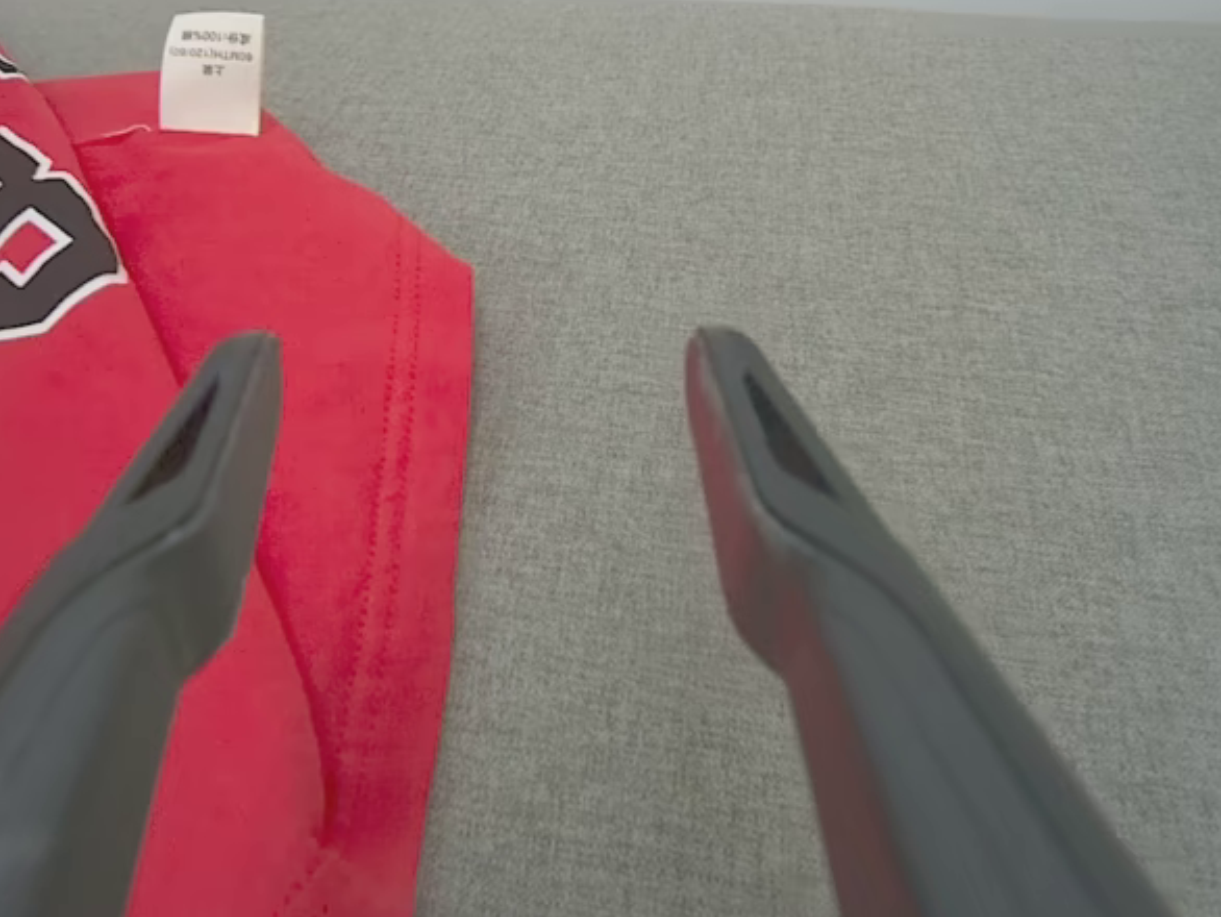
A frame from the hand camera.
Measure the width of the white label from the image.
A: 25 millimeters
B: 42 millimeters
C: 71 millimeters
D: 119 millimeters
A
